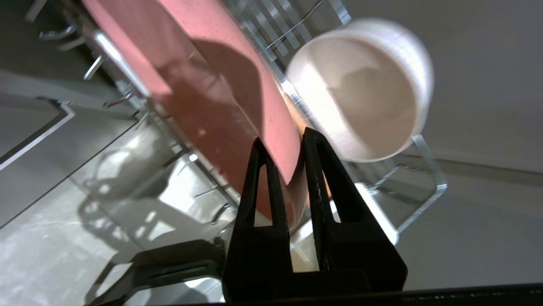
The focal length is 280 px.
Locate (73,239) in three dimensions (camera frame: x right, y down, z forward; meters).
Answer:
(-0.536, 0.226, 0.745)

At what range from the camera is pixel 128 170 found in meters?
0.761

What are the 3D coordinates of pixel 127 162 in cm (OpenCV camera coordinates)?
(-39.5, 1.8, 75.8)

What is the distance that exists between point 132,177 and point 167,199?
11.2 centimetres

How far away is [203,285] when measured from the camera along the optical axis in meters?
0.570

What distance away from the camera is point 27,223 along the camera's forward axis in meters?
0.712

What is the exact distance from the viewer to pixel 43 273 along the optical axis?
0.737m

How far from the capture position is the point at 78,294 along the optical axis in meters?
0.761

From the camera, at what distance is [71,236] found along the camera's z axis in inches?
29.25

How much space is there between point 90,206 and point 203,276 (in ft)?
1.343

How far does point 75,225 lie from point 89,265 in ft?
0.397

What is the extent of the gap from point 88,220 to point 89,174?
0.415 ft

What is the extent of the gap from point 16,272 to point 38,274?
0.049m

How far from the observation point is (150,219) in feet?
2.593

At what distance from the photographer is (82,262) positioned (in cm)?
75.7

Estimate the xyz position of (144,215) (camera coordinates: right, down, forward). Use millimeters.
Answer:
(-360, 170, 785)

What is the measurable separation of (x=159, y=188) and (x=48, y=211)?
0.280 metres

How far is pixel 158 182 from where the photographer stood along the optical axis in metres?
0.786
